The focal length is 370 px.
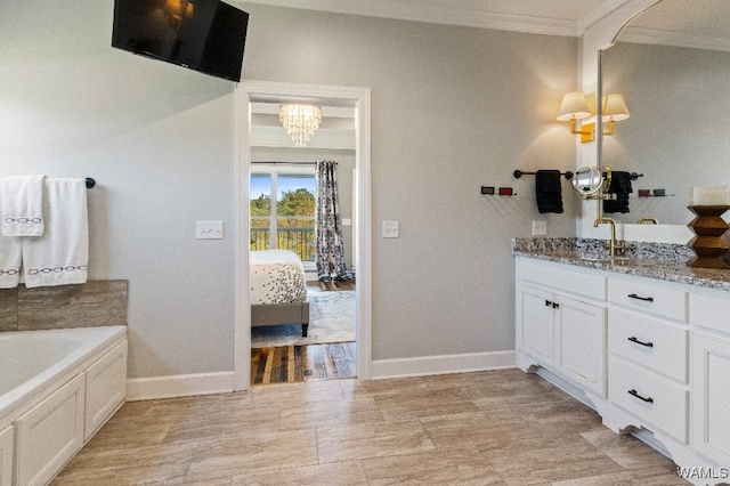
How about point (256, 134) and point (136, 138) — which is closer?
point (136, 138)

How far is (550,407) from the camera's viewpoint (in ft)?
7.45

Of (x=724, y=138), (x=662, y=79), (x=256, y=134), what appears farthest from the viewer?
(x=256, y=134)

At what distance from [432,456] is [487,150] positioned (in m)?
2.13

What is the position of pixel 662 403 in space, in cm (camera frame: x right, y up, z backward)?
(139, -75, -172)

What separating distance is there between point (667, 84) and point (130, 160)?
3.47 meters

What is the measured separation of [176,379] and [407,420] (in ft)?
5.06

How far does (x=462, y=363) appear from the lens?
111 inches

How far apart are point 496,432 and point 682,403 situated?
2.77 ft

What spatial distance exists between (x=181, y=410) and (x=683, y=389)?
8.68 feet

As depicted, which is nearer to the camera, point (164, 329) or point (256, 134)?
point (164, 329)

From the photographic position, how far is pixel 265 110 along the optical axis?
206 inches

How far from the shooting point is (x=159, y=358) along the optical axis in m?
2.43

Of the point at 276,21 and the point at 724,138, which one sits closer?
the point at 724,138

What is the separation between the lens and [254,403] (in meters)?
2.34

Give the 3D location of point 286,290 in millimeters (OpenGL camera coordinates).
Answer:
(-769, -466, -3617)

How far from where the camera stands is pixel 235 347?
2504 millimetres

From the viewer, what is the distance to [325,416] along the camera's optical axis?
2164 millimetres

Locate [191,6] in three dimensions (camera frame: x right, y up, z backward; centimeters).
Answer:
(-98, 134, -207)

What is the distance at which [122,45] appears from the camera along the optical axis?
1923mm

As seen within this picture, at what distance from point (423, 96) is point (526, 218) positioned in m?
1.24

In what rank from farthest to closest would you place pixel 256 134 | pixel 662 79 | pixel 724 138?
pixel 256 134 > pixel 662 79 > pixel 724 138

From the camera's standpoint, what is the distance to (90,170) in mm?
2334
